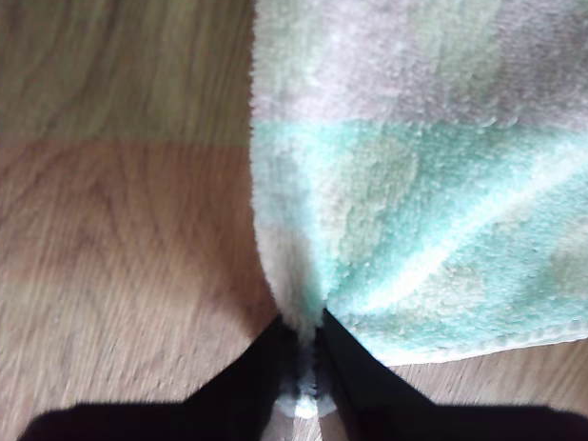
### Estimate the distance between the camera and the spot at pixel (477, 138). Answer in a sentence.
Along the camera's viewing axis, the spot at pixel (477, 138) is 12.1 centimeters out.

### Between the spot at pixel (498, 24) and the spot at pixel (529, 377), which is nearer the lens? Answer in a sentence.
The spot at pixel (529, 377) and the spot at pixel (498, 24) differ in depth, and the closer of them is the spot at pixel (498, 24).

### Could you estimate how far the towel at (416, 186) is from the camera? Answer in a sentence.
By my estimate, the towel at (416, 186) is 12.2 centimeters from the camera.

